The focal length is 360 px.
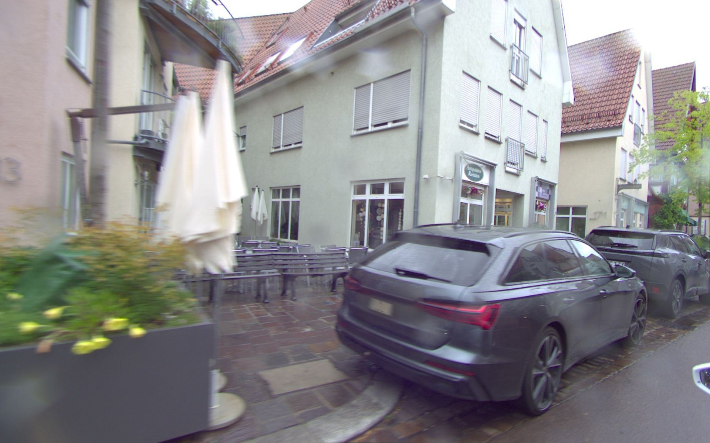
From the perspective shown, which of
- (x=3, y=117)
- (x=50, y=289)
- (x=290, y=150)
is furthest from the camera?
(x=290, y=150)

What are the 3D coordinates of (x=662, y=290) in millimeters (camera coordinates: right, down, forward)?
(5269, 1105, 6289)

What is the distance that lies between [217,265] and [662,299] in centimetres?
738

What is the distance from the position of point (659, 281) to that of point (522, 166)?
676 cm

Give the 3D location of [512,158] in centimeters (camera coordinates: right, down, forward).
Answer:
(508, -206, 1196)

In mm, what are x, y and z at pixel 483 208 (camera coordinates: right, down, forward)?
(3698, -457, 10732)

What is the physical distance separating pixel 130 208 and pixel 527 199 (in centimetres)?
1184

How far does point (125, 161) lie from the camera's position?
6.98m

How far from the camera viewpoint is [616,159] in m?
17.4

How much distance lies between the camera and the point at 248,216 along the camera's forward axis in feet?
52.4

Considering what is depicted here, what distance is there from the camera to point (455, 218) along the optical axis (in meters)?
9.38

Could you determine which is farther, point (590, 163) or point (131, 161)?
point (590, 163)

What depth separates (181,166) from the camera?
278 cm

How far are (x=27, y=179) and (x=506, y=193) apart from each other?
11730 millimetres

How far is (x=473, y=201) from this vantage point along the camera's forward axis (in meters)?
10.7

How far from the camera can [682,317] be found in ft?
20.2

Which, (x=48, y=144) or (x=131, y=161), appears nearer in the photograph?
(x=48, y=144)

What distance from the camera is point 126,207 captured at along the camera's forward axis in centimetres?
703

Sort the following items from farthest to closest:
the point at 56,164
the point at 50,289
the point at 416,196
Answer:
the point at 416,196
the point at 56,164
the point at 50,289

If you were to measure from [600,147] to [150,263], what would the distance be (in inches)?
775

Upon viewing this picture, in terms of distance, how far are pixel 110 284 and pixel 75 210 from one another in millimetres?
5325

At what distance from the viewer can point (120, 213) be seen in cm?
698

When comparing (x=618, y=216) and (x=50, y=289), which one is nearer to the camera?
(x=50, y=289)
